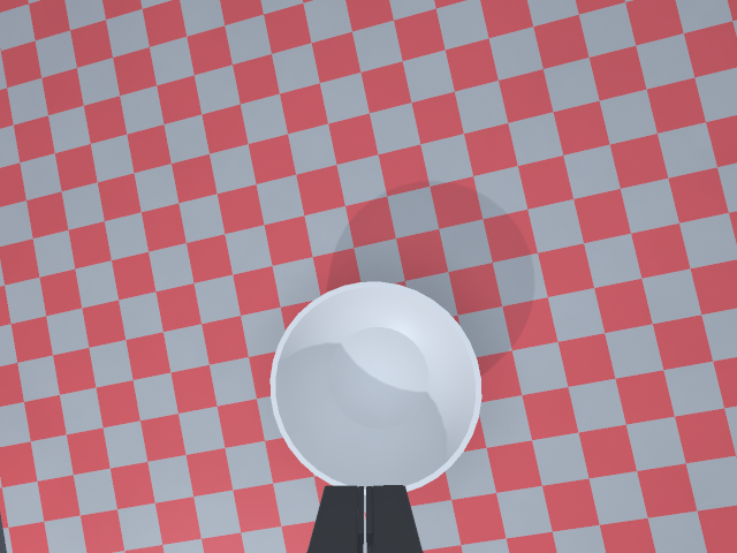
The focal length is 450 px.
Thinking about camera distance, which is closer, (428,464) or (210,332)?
(428,464)

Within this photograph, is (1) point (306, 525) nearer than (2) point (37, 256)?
Yes

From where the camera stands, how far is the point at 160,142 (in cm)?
29.0

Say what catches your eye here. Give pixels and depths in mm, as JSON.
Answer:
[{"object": "bowl", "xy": [375, 387], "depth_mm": 266}]

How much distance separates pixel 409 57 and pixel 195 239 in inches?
6.79

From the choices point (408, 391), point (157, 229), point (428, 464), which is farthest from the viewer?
point (157, 229)

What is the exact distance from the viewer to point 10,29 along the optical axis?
305mm

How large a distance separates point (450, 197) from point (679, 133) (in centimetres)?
13.1

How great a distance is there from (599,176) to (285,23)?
0.210m

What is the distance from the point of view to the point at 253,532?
276mm

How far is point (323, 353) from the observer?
26.7 cm

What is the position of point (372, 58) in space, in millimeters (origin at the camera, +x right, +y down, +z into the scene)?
(2, -132, 275)

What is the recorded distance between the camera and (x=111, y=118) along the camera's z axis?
0.295 meters

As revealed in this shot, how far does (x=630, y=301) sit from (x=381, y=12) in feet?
0.734

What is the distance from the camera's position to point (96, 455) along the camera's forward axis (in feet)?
0.951

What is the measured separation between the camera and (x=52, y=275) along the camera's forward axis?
297 millimetres

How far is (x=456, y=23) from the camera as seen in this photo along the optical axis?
27.0 cm

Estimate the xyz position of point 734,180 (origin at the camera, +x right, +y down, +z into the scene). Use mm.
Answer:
(201, -53, 250)
